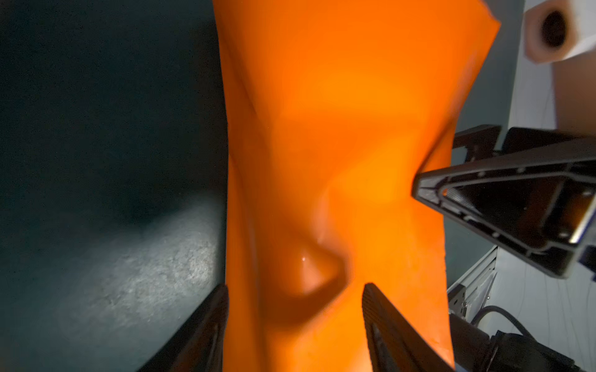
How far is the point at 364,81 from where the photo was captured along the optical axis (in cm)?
7.7

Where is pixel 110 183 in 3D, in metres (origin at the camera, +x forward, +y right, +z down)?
(0.112, -0.099, 0.002)

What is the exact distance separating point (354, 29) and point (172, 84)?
0.104 metres

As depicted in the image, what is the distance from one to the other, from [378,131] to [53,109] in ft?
0.486

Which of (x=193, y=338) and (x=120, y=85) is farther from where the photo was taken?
(x=120, y=85)

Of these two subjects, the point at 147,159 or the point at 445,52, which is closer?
the point at 445,52

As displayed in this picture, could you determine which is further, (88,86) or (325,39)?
(88,86)

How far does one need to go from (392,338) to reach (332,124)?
7.0cm

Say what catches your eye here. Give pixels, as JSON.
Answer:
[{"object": "paper", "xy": [322, 161]}]

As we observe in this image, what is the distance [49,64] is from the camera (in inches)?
3.72

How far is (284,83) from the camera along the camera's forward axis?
68 millimetres

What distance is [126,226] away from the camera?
4.65 inches

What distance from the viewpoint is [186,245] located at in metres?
0.137

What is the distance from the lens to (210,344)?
0.261 feet

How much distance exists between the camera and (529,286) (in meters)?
0.486

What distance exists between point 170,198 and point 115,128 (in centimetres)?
4.4

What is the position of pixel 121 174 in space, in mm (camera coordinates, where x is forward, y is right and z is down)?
(114, -95, -2)

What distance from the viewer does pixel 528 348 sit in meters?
0.288
